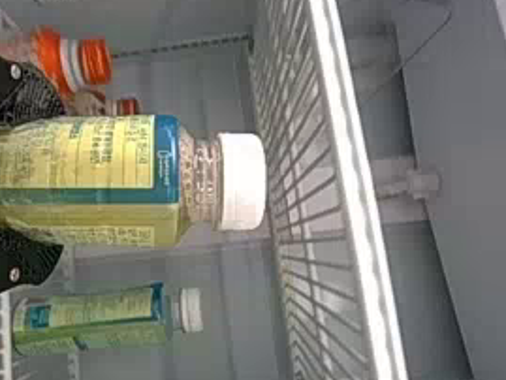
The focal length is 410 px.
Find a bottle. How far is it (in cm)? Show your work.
Position in the image: (130, 318)
Edges: (15, 326), (200, 310)
Span in pixels = sqrt((200 - 15)^2 + (326 - 310)^2) = 186 px
Physical span ≈ 17.1 cm
Distance = focal length * physical span / span in pixels = 410 * 17.1 / 186 = 37.7 cm
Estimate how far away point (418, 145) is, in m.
0.517
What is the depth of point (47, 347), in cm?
37.5
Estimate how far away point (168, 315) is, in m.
0.378
